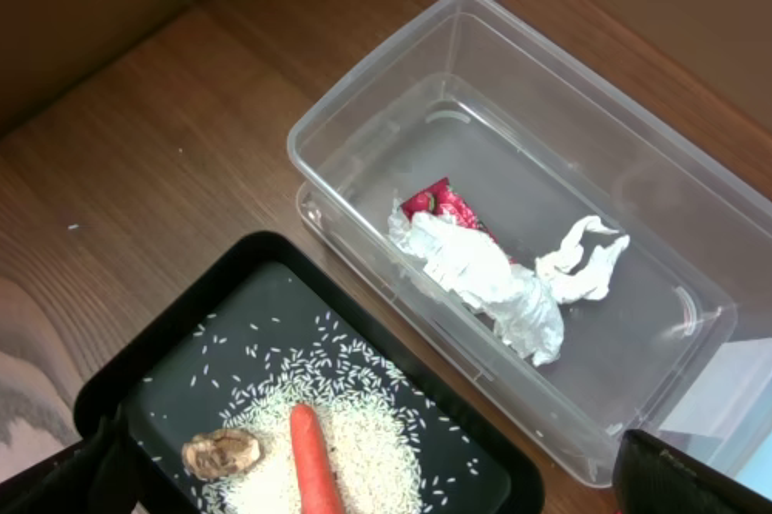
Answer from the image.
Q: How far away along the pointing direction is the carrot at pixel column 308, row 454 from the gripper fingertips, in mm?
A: 178 mm
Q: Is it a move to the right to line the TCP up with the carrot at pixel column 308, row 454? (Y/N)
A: N
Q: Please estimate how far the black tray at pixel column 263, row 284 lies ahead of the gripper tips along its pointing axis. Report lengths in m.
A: 0.278 m
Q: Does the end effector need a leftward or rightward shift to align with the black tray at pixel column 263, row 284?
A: left
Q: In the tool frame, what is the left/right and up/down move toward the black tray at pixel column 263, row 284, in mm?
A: left: 88 mm and down: 104 mm
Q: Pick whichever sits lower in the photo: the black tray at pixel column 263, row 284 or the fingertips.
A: the fingertips
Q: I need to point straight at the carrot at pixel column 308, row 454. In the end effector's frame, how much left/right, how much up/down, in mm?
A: left: 45 mm and down: 180 mm
